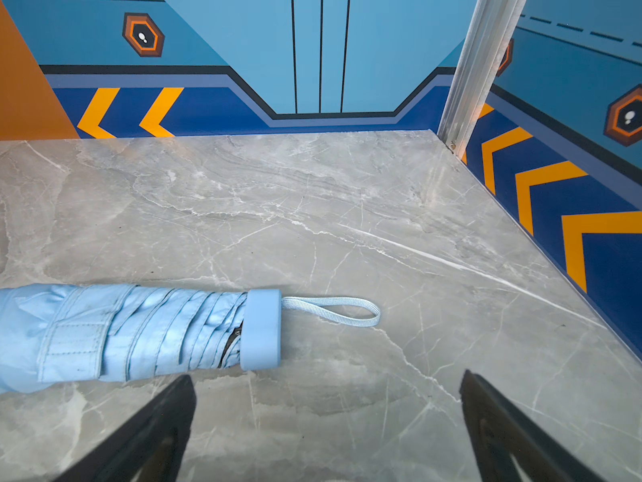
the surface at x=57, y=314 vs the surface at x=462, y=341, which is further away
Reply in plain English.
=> Of the two, the surface at x=57, y=314 and the surface at x=462, y=341, the farther is the surface at x=462, y=341.
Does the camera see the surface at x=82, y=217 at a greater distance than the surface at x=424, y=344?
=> Yes
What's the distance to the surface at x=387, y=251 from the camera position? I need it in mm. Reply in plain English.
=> In camera coordinates, the surface at x=387, y=251 has a depth of 258 millimetres.
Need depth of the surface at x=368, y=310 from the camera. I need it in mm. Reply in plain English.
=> Along the camera's viewing axis, the surface at x=368, y=310 is 216 millimetres out.
